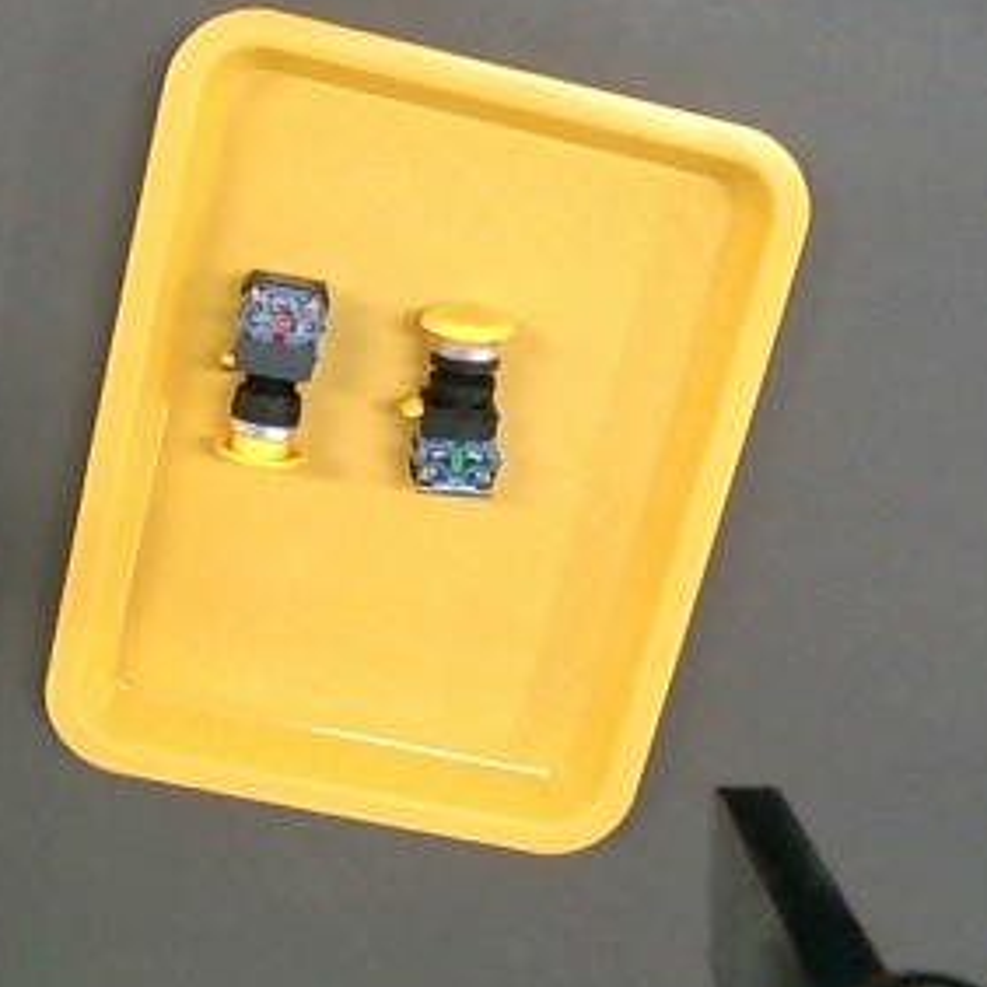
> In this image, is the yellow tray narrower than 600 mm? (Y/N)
Y
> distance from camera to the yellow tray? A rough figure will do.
612 mm
